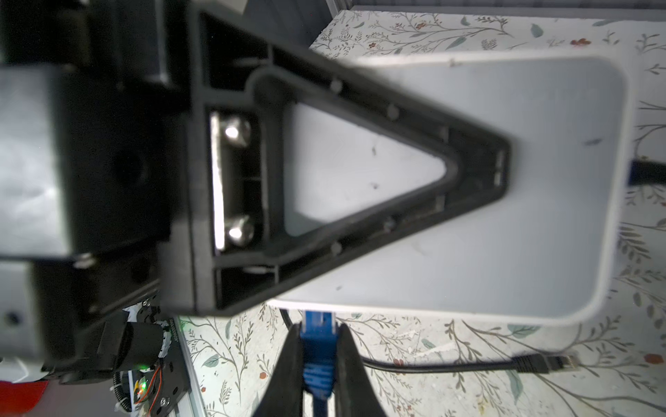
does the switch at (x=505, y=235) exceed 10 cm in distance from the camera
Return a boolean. False
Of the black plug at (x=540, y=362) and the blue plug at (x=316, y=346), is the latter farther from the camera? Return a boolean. False
